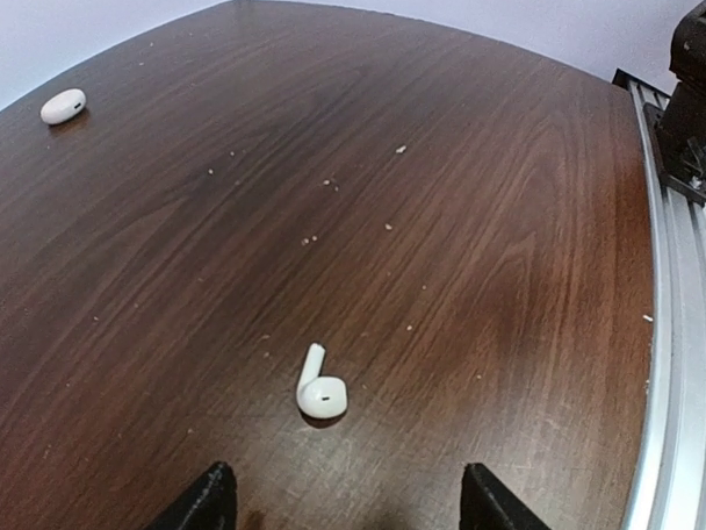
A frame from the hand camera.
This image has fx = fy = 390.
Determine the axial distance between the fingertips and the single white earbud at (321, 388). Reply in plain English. Around 46 mm to go.
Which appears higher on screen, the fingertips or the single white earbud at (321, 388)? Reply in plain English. In the 2D image, the single white earbud at (321, 388) appears higher than the fingertips.
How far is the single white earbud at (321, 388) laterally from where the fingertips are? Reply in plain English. Best guess: 10 mm left.
